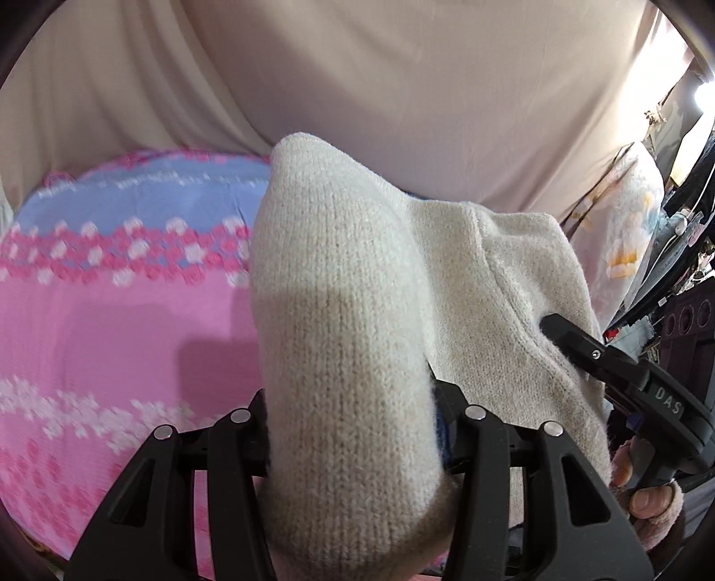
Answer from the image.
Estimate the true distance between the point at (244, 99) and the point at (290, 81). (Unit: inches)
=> 4.5
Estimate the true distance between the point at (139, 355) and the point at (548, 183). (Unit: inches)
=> 32.6
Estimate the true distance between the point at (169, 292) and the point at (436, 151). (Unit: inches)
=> 19.8
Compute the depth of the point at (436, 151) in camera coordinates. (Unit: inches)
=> 17.8
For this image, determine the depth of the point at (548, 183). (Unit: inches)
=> 19.5
